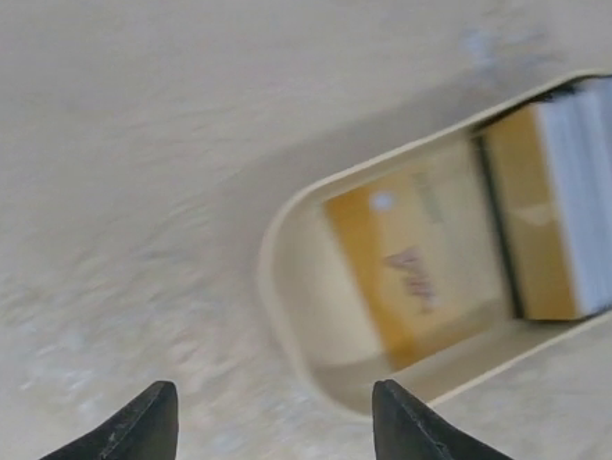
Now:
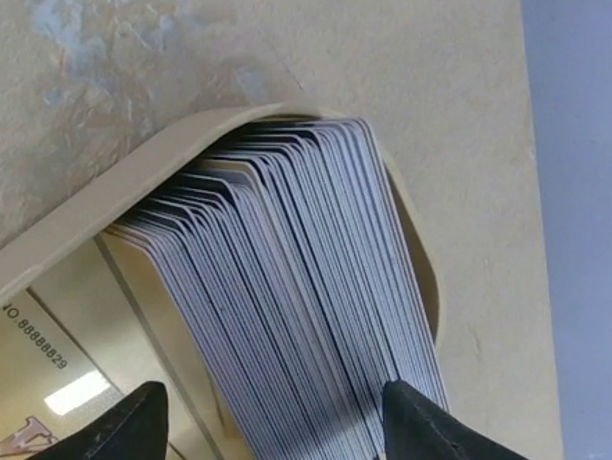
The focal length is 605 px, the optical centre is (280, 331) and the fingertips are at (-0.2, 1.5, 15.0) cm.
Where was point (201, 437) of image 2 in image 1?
[506, 304]
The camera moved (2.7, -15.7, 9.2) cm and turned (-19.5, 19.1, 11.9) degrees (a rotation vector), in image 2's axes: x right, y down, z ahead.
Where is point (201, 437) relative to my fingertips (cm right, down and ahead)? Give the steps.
Match in image 1: (506, 304)
Lens distortion: small
With the camera's turn undone = (506, 304) rotated by (19.5, -19.1, -11.9) degrees = (271, 67)
Disparity in y = 67 - 437 = -370 px
Pixels from centre = 67 - 331 = -264 px
Depth = (focal length * move down - pixels from centre * move ahead) / disparity = (605 * (-15.7) - (-264) * 9.2) / (-370) = (-9498.5 - (-2428.8)) / (-370) = -7069.7 / (-370) = 19.1 cm
Right of the camera = (x - centre x) * depth / focal length = (201 - 280) * 19.1 / 605 = -2.5 cm
Down from the camera = (y - centre y) * depth / focal length = (437 - 331) * 19.1 / 605 = 3.3 cm
Offset = (right, down, depth) - fingertips = (-2.5, 3.3, 19.1) - (-0.2, 1.5, 15.0) = (-2.3, 1.8, 4.1) cm
Between the fingers? no
